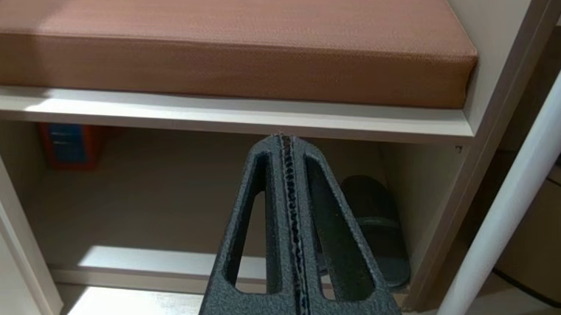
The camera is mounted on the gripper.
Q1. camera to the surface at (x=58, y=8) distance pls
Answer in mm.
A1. 655 millimetres

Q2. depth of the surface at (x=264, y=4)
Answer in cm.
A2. 70.2 centimetres

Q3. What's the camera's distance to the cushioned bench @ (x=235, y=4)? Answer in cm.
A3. 69.8 centimetres

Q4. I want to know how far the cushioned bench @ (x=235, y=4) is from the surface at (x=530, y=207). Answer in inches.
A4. 24.8 inches

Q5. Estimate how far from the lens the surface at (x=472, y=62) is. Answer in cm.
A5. 64.2 centimetres

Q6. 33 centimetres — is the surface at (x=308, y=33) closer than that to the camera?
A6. no

